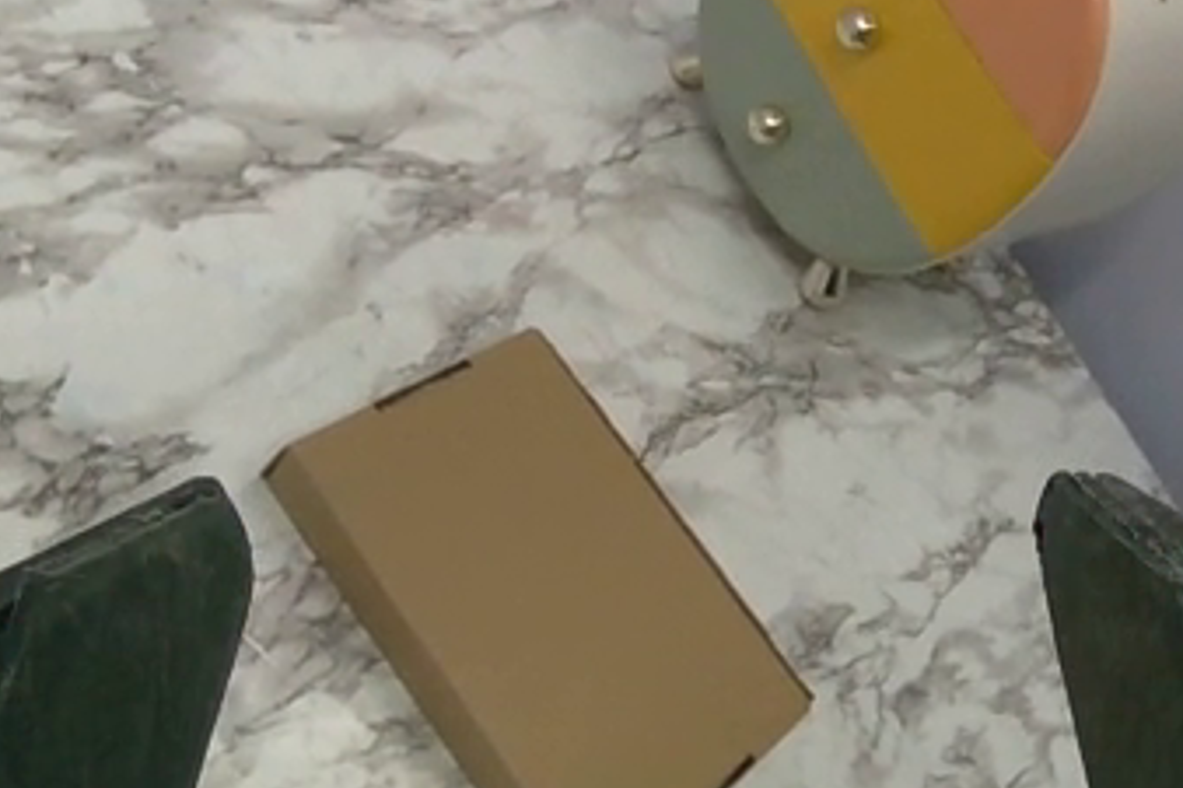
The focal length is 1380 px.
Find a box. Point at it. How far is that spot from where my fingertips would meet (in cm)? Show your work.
Where the fingertips would meet: at (642, 504), depth ≈ 14.9 cm
Box: at (537, 593), depth ≈ 52.5 cm
Forward = object depth - fingertip depth = 52.5 - 14.9 = 37.6 cm
Right of the fingertips ≈ -5.9 cm
Down from the fingertips ≈ 8.1 cm
Distance = √(forward² + right² + down²) = √(37.6² + (-5.9)² + 8.1²) = 38.9 cm
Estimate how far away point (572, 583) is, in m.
0.537
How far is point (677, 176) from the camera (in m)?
0.754
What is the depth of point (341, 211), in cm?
61.1
